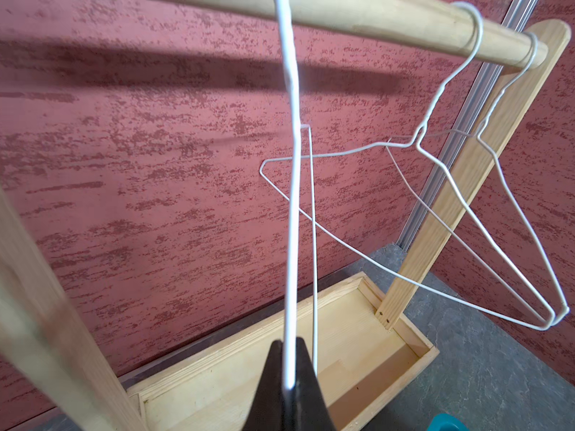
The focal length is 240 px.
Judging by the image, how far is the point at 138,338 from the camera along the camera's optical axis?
44.2 centimetres

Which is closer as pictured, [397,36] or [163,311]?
[397,36]

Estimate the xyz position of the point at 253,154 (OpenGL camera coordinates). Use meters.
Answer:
(-0.051, 0.085, -0.361)

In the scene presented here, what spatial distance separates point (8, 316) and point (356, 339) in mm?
593

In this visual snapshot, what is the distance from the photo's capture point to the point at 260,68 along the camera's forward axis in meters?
0.299

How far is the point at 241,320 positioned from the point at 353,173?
0.411 metres

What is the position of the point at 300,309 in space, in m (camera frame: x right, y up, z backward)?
(0.029, -0.204, -0.563)

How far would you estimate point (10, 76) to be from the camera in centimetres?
19.7

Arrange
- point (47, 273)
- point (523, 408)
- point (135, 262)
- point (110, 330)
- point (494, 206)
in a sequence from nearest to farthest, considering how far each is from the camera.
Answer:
point (47, 273) < point (135, 262) < point (110, 330) < point (523, 408) < point (494, 206)

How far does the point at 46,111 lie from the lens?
220 millimetres

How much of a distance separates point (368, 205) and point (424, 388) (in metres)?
0.394

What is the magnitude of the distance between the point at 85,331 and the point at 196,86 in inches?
9.49

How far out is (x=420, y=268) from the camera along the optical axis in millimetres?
490

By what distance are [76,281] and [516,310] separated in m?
0.981

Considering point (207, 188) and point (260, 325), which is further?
point (260, 325)

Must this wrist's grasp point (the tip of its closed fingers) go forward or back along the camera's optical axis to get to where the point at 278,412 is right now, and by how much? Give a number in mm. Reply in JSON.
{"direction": "back", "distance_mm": 33}

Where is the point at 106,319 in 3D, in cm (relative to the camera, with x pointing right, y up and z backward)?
(-28.6, -15.5, -38.3)

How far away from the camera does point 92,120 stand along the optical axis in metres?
0.240

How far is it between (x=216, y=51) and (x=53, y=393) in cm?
29.9

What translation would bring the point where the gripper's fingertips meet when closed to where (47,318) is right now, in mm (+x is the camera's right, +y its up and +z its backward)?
(-127, -1, -32)

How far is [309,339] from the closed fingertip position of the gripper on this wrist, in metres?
0.508

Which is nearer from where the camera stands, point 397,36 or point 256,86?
point 397,36

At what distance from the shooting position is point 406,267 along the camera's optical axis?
1.699 ft

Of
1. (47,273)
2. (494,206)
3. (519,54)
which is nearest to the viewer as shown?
(47,273)

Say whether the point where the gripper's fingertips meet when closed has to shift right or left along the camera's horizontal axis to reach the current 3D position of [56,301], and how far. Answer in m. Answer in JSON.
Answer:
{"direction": "left", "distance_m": 0.135}

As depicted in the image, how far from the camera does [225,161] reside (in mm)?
342

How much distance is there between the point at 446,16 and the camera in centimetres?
17.0
